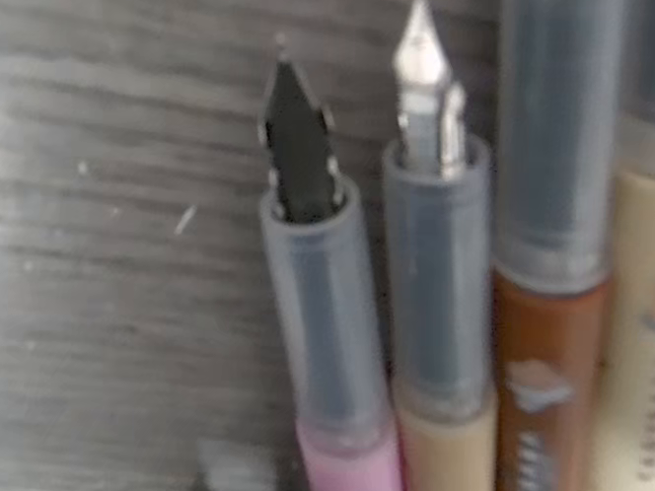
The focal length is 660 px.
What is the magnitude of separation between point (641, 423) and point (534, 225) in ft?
0.106

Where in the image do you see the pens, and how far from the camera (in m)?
[554, 295], 0.071 m

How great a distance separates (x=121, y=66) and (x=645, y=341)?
6.2cm

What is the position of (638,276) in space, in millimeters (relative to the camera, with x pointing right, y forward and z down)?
(32, 74, 2)

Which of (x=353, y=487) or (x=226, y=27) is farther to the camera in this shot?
(x=353, y=487)

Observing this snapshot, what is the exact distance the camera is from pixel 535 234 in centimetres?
6.8

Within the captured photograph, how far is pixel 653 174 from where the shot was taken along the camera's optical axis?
0.222ft

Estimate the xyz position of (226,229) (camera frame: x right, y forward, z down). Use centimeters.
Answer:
(-1.2, 7.4, -0.2)

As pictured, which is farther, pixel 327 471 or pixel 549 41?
pixel 327 471

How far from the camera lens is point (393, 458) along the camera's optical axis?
8.3 centimetres

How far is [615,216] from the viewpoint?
71mm

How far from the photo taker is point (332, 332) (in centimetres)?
7.0

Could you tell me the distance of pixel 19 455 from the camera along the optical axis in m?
0.087

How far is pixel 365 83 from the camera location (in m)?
0.067

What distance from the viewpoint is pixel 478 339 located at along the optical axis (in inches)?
2.92

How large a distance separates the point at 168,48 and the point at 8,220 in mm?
25

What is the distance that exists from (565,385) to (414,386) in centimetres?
1.6
